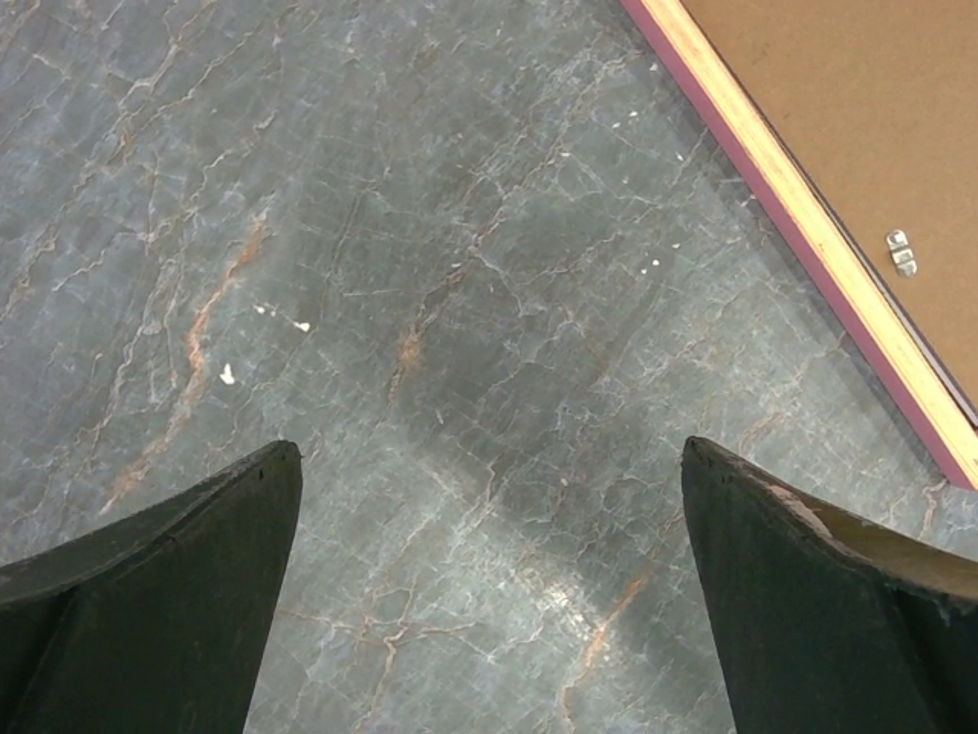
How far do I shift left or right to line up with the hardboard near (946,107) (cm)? Roughly 22.0 centimetres to the right.
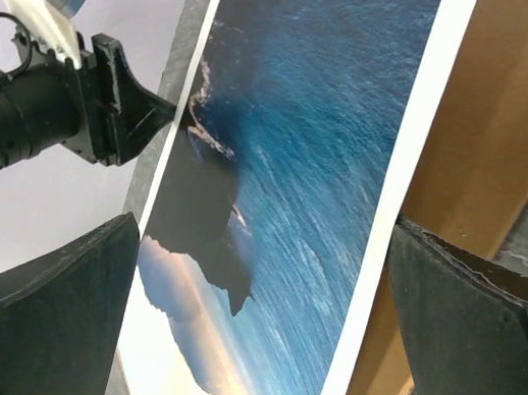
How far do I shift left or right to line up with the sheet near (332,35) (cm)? Roughly 4.0 centimetres to the right.
